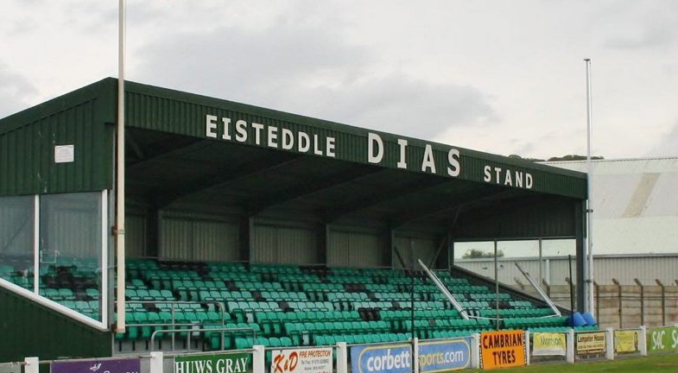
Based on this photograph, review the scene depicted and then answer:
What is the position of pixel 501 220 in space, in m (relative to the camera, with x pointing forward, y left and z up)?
(53.50, -7.34, -1.54)

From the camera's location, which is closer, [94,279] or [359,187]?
[94,279]

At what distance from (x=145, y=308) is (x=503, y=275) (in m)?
38.1

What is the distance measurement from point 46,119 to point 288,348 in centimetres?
836

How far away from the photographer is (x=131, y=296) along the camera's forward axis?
34512 millimetres

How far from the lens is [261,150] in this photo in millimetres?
35366

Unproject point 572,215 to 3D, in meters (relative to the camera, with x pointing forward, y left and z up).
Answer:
(52.24, -10.30, -1.28)

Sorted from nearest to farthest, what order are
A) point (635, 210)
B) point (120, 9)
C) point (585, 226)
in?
point (120, 9) → point (585, 226) → point (635, 210)

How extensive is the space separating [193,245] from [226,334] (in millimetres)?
7190

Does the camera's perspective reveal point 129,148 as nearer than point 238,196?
Yes

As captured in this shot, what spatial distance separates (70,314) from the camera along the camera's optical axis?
28.8 meters

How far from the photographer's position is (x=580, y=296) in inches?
2045

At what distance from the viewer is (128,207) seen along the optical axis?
127 ft

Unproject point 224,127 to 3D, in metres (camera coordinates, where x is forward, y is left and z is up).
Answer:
(31.96, 3.07, 1.60)

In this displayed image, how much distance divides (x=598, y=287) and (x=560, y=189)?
866cm

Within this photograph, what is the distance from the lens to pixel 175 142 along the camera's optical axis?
32.9 meters

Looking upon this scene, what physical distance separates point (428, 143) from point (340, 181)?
11.2 feet

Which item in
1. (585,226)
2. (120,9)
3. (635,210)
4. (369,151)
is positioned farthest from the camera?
(635,210)

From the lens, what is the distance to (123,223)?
28.1m

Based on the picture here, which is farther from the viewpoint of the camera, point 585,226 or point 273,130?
point 585,226

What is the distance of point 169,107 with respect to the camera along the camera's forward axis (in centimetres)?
3031

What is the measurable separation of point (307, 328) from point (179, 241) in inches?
233

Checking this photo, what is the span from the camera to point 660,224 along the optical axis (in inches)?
2920
